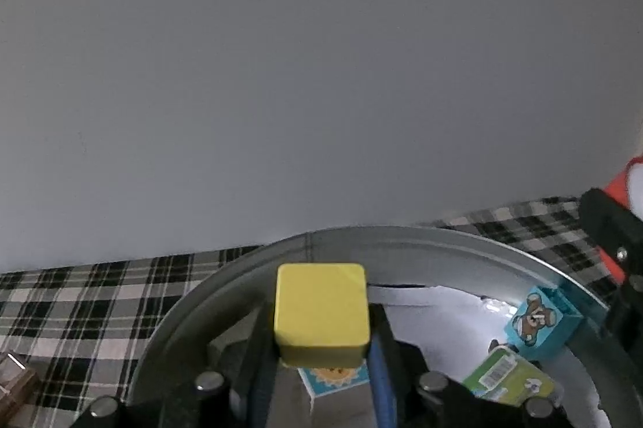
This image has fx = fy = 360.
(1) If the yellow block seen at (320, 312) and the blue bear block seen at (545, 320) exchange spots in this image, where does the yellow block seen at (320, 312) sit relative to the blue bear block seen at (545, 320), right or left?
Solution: right
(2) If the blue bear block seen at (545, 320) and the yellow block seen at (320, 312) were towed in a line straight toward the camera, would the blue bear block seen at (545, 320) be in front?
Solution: no
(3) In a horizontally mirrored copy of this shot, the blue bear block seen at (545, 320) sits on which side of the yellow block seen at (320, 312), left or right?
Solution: left
